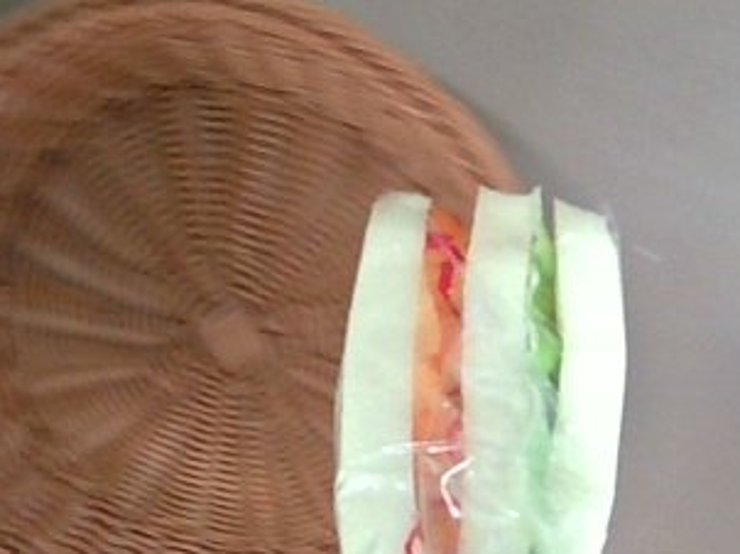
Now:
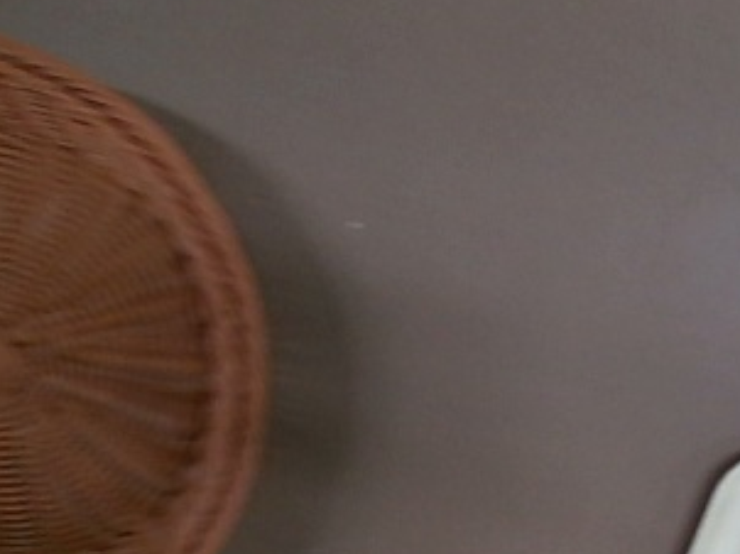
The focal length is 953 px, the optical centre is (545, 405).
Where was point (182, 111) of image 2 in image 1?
[483, 102]
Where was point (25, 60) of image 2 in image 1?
[355, 45]
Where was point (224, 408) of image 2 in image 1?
hidden
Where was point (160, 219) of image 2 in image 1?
hidden
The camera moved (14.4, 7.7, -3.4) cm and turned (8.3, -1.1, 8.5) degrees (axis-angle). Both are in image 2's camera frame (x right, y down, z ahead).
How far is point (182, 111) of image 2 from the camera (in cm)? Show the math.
In image 1: (483, 102)
Lens distortion: small
With the camera's turn undone = (483, 102) rotated by (-8.3, 1.1, -8.5) degrees = (471, 259)
Parallax in x = 471 − 182 = 289 px
Pixels from centre = 471 − 545 = -74 px
Depth = (focal length × move right − pixels from centre × move ahead) ÷ parallax = (953 × 14.4 − (-74) × (-3.4)) ÷ 289 = (13723.2 − 251.6) ÷ 289 = 13471.6 ÷ 289 = 46.6 cm
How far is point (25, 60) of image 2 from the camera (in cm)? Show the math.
In image 1: (355, 45)
Lens distortion: small
With the camera's turn undone = (355, 45) rotated by (-8.3, 1.1, -8.5) degrees = (342, 225)
Parallax in x = 342 − 25 = 317 px
Pixels from centre = 342 − 545 = -203 px
Depth = (focal length × move right − pixels from centre × move ahead) ÷ parallax = (953 × 14.4 − (-203) × (-3.4)) ÷ 317 = (13723.2 − 690.2) ÷ 317 = 13033 ÷ 317 = 41.1 cm
